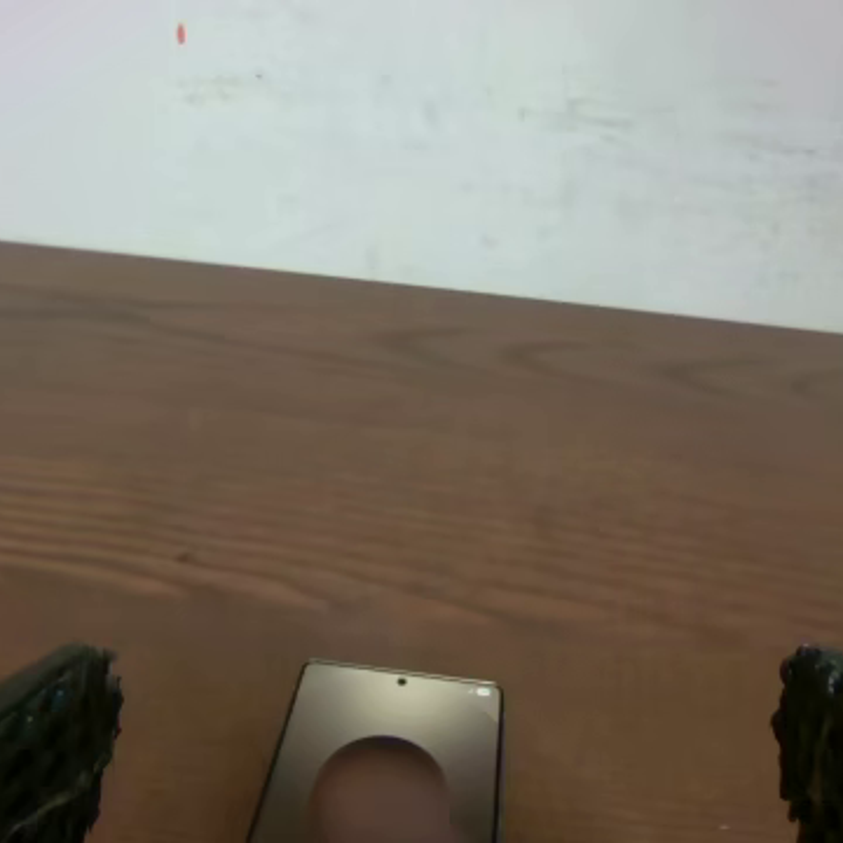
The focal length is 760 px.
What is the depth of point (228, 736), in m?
0.264
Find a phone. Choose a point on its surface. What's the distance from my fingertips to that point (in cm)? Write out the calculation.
Where the fingertips would meet: pixel (447, 691), depth ≈ 9.5 cm
Phone: pixel (385, 773), depth ≈ 25.7 cm
Forward = object depth - fingertip depth = 25.7 - 9.5 = 16.2 cm
Right of the fingertips ≈ -2.3 cm
Down from the fingertips ≈ 8.6 cm
Total distance = √(forward² + right² + down²) = √(16.2² + (-2.3)² + 8.6²) = 18.5 cm
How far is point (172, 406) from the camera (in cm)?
43.0
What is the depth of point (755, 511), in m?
0.406
